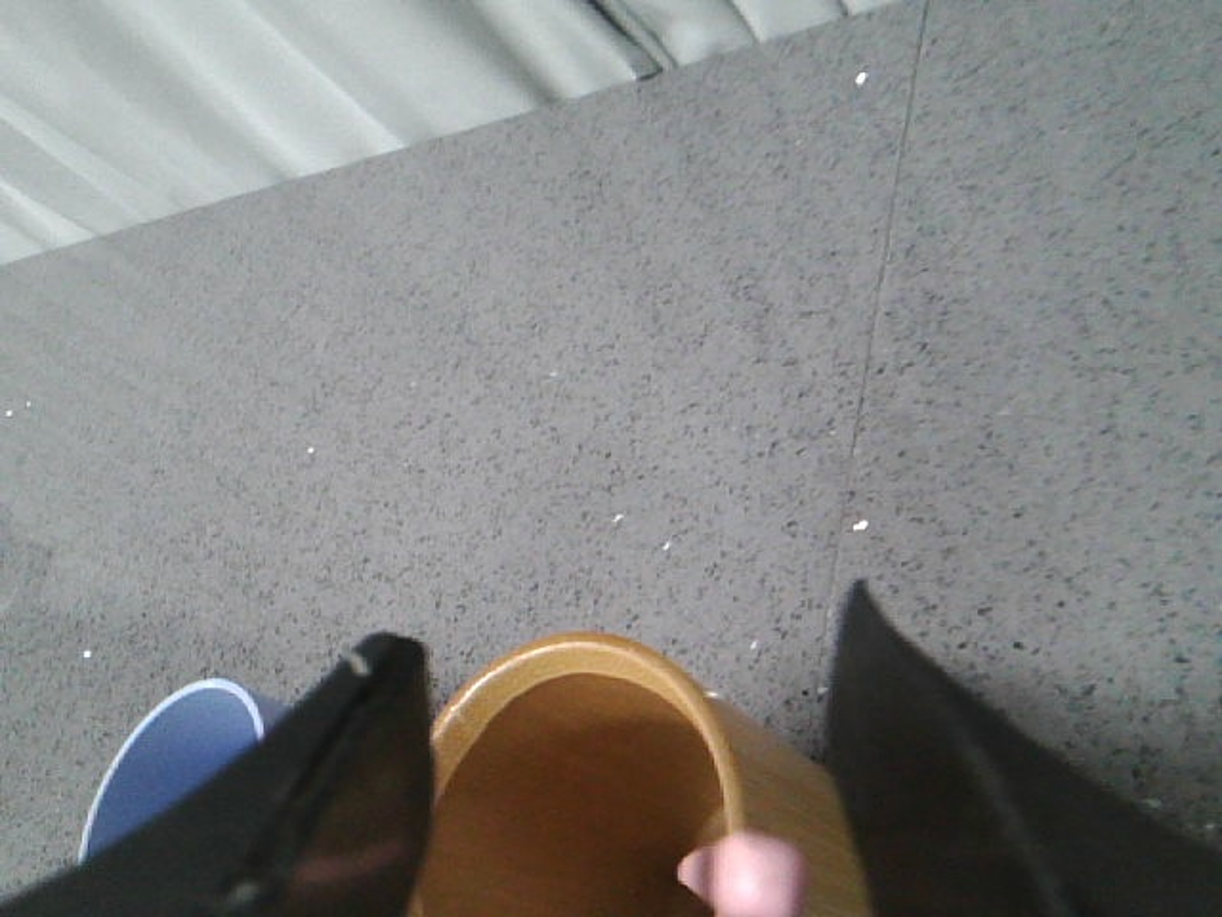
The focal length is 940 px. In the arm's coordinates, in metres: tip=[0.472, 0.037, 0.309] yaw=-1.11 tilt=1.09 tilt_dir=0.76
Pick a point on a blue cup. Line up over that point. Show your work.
Blue cup: at (210, 721)
Going straight down, the gripper lands: below the picture
Gap right in the picture ≈ -0.214 m
Gap up in the picture ≈ 0.071 m
Picture right, in the arm's axes = (cos(yaw), sin(yaw)) = (cos(-1.11), sin(-1.11)) = (0.445, -0.896)
Picture up, in the arm's axes = (-sin(yaw), cos(yaw)) = (0.896, 0.445)
Move = gap right * picture right + gap up * picture up = -0.214 * (0.445, -0.896) + 0.071 * (0.896, 0.445) = (-0.032, 0.223) m
Target = tip + move = (0.472, 0.037) + (-0.032, 0.223) = (0.440, 0.260) m
Distance to move = sqrt((-0.032)^2 + 0.223^2) = 0.225 m
Lined up already (within 0.02 m)? 0.225 >= 0.02, so no
